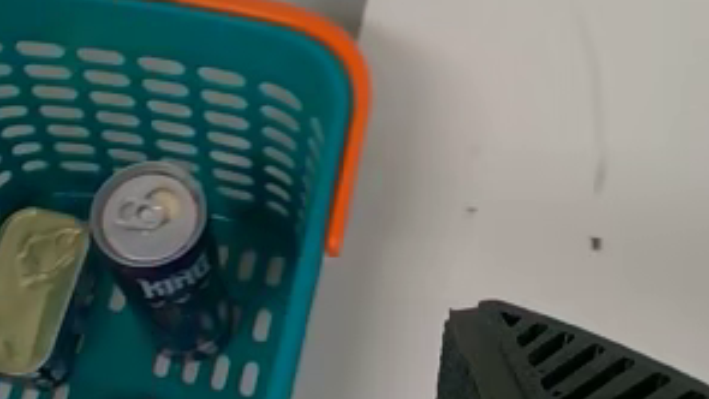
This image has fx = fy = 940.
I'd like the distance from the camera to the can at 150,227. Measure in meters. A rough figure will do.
About 0.44 meters from the camera.

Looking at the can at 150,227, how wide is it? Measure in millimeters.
It's about 48 millimeters across.

